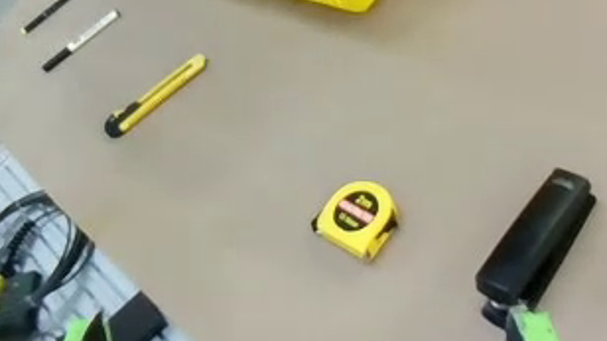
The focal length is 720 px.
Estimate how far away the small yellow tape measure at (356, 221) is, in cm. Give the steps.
Real size: about 6.0 cm
Edges: (339, 246), (381, 186)
Size in pixels = sqrt((381 - 339)^2 + (246 - 186)^2) = 73 px
Distance = focal length * real size / size in pixels = 720 * 6.0 / 73 = 59.2 cm
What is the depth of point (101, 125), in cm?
84.4
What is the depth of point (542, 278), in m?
0.468
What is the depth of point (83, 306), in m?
0.880
